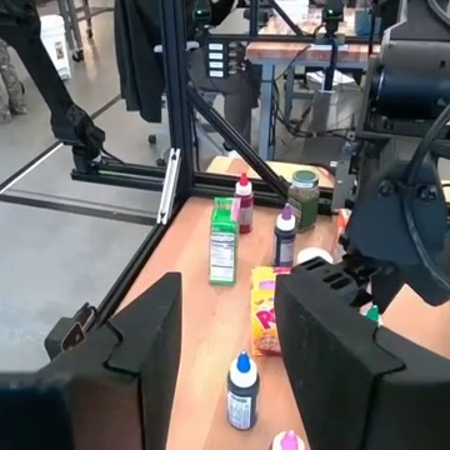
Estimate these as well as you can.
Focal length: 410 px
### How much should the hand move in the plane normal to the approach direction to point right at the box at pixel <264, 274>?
7.2 centimeters right, 17.2 centimeters down

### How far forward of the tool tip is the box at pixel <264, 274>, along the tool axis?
Approximately 33.5 centimeters

